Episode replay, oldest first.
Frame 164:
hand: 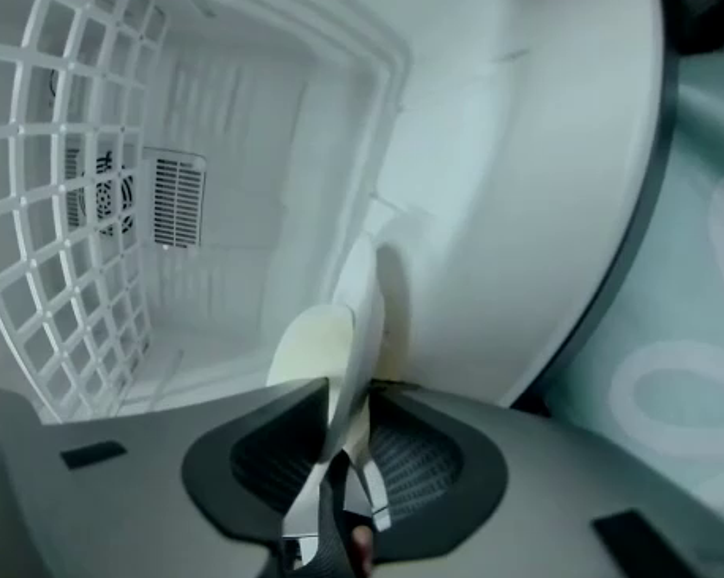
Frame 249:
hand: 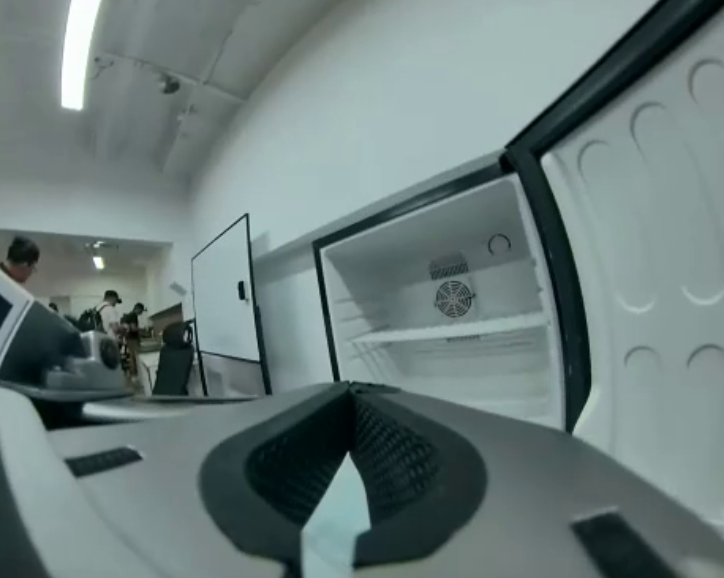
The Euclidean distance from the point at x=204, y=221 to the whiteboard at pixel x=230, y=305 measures 132.3 cm.
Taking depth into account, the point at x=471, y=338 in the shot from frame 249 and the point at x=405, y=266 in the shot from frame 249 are 22.8 cm apart.
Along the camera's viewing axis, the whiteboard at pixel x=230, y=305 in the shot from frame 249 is 144.1 cm out.
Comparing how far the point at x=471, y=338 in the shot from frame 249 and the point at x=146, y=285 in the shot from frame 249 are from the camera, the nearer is the point at x=471, y=338 in the shot from frame 249.
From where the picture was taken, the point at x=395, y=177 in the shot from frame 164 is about 13.8 cm away.
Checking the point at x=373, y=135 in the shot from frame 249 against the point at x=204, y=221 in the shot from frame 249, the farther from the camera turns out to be the point at x=204, y=221 in the shot from frame 249.
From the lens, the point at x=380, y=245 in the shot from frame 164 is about 15.0 cm away.
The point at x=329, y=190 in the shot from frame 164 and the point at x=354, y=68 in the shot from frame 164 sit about 11.3 cm from each other.
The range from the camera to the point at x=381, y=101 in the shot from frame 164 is 16.5 cm.
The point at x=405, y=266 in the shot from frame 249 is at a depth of 58.1 cm.
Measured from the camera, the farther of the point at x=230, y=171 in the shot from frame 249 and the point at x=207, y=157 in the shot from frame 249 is the point at x=207, y=157 in the shot from frame 249.
